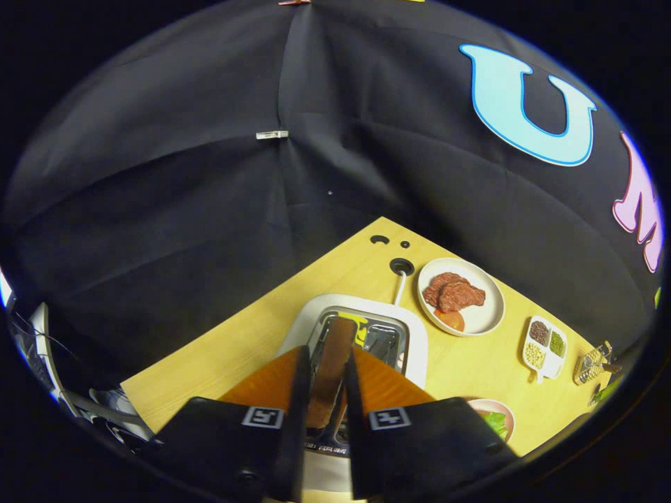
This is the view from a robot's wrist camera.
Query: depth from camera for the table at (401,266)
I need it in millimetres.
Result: 468 millimetres.
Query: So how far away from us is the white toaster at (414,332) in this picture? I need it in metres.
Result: 0.182 metres.
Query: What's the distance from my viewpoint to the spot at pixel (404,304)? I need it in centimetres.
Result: 39.0 centimetres.
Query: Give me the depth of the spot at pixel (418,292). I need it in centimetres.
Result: 38.7 centimetres.
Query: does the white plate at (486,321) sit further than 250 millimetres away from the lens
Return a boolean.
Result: True
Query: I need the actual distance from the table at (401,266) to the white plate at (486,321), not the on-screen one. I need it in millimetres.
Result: 222 millimetres.
